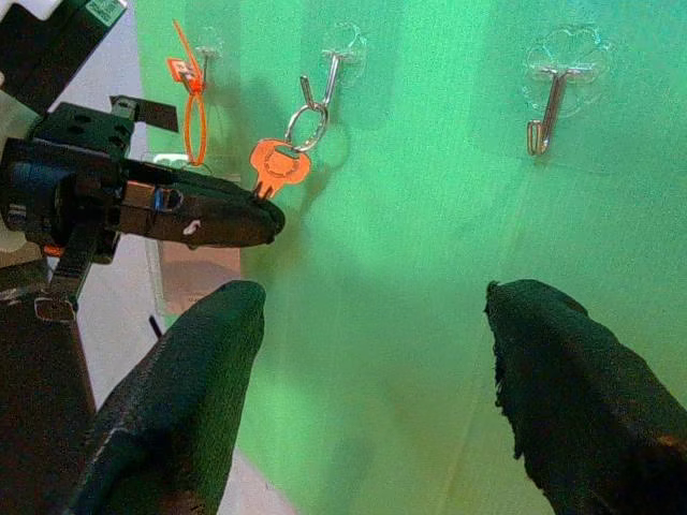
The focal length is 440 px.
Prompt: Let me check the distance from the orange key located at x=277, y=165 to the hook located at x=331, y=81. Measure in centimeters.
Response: ~4.3cm

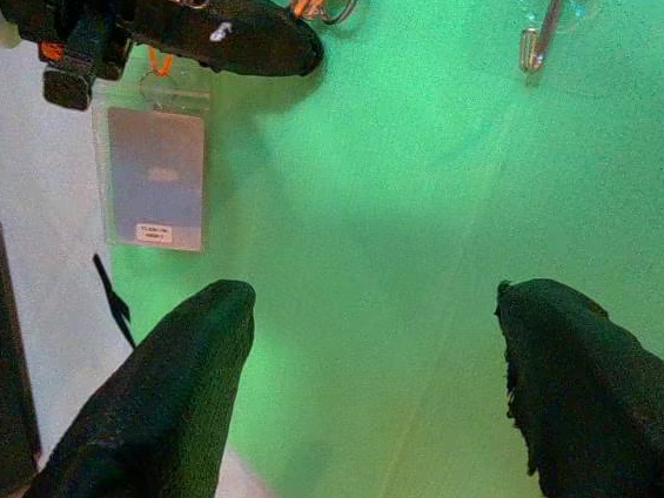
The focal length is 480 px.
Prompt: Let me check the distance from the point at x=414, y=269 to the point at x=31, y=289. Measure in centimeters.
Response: ~56.7cm

